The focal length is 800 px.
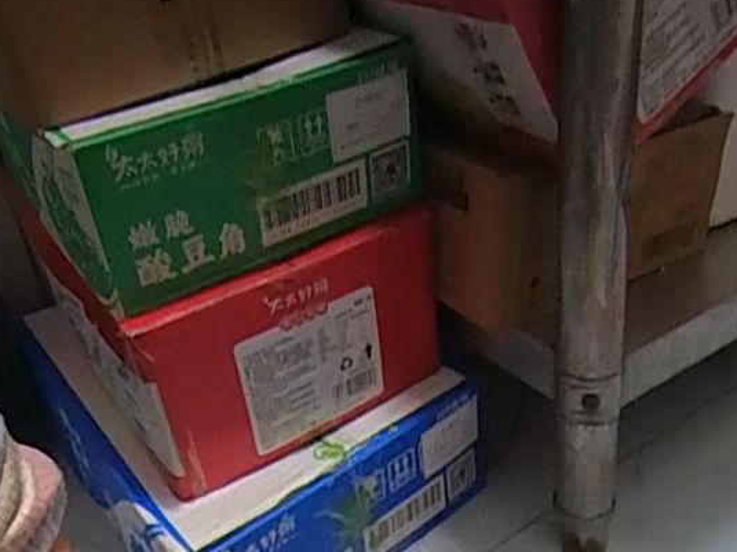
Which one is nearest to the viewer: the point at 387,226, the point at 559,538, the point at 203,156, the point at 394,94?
the point at 203,156

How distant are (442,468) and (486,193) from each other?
0.839 feet

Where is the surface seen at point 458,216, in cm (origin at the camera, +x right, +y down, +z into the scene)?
(6.8, -4.5, 60.5)

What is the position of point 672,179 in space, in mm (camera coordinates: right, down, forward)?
(262, -83, 684)

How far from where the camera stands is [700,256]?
720 mm

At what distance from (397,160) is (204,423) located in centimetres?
23.6

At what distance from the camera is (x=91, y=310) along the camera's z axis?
57.7cm

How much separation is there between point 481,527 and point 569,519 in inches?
3.18

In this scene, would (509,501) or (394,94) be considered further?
(509,501)

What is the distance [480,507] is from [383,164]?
0.330 m

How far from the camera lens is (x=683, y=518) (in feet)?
2.279

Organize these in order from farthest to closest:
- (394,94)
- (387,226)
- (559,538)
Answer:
(559,538), (387,226), (394,94)

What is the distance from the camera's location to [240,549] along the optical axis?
0.562 metres

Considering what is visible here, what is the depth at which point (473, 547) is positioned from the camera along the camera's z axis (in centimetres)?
68.7

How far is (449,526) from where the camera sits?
27.69 inches

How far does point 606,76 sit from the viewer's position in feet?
1.725

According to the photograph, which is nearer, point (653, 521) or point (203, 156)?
point (203, 156)

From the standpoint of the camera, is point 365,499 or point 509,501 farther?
point 509,501

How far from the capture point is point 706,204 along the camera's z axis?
73.8 centimetres

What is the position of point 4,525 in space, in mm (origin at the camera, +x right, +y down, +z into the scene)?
(-138, 95, 304)

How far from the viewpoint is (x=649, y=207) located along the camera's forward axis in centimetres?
67.6

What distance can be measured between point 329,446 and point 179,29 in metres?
0.331

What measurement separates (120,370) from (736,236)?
1.927 ft
